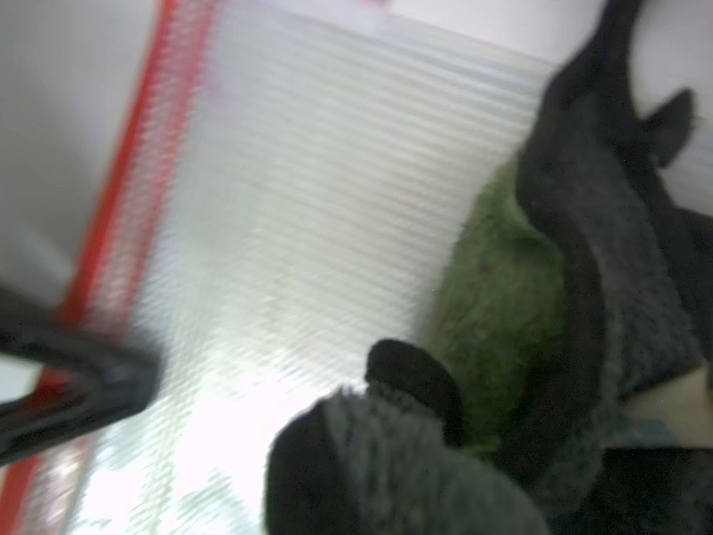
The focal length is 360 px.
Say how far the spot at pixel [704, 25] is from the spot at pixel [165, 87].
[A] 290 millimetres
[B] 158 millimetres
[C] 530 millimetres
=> B
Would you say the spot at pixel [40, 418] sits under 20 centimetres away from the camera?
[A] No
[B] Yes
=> B
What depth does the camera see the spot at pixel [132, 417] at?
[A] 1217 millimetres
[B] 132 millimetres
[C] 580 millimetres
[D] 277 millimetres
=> B
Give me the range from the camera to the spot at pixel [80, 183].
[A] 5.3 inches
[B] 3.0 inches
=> A
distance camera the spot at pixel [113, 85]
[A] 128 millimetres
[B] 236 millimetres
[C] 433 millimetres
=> A
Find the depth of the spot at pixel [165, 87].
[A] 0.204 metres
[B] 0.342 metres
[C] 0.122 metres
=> C
